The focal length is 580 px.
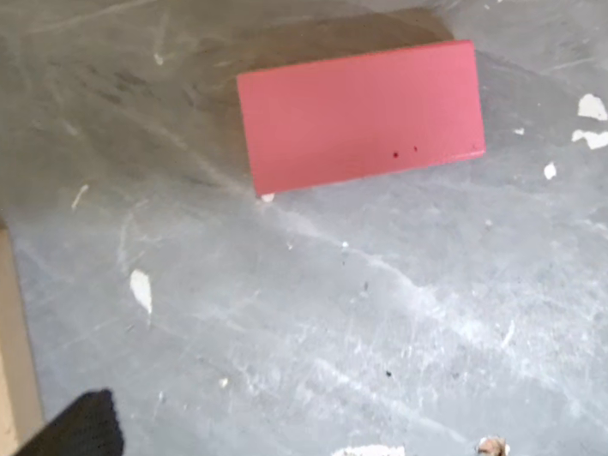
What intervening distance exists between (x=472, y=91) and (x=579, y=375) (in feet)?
0.307

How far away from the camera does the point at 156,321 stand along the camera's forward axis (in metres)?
0.171

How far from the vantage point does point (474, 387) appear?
0.586 ft

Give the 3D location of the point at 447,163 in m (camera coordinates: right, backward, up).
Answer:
(0.041, -0.160, 0.018)

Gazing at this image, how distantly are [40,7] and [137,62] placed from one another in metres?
0.026

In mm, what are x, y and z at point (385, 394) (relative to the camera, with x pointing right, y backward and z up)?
(25, -179, -44)

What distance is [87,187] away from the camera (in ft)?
0.525

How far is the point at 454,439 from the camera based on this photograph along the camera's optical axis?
0.601ft

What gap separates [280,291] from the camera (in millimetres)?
169

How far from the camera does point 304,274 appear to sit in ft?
0.551

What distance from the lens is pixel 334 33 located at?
0.149 metres

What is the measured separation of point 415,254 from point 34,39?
0.114 meters

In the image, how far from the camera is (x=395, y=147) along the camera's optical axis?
5.63 inches

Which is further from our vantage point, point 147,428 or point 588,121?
point 147,428

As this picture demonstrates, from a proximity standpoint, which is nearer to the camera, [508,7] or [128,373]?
[508,7]

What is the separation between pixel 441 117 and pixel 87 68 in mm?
91

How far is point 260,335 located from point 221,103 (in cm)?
6.2

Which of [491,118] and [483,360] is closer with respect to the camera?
[491,118]

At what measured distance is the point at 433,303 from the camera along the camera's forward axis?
0.562ft

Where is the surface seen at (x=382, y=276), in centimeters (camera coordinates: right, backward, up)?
(2.4, -16.9, -1.2)

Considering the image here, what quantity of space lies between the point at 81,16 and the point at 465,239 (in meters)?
0.118
